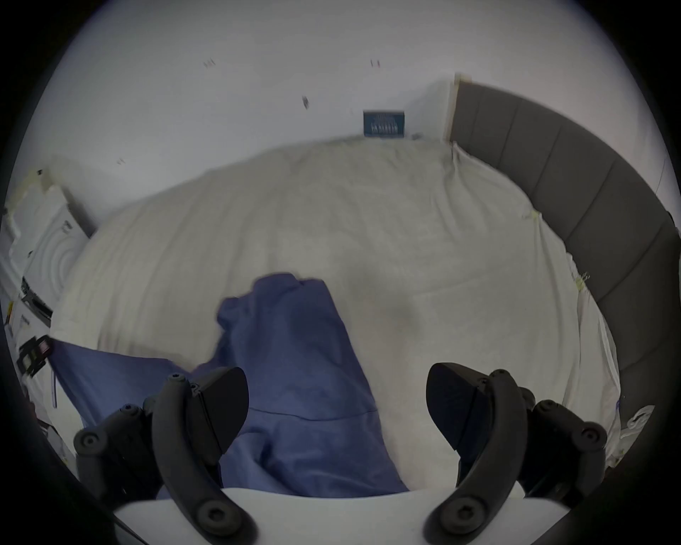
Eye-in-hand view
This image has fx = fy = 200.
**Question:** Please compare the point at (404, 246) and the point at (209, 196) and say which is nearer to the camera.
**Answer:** The point at (404, 246) sits closer.

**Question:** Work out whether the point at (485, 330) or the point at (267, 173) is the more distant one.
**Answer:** The point at (267, 173) is further.

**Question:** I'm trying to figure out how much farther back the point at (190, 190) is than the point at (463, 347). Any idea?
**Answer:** I'd say 30.3 cm.

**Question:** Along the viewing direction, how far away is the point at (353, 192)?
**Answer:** 40.1 cm, roughly.

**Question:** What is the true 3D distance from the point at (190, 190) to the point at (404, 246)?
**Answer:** Best guess: 67.9 cm.

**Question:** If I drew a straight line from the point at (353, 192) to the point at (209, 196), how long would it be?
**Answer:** roughly 40.4 cm

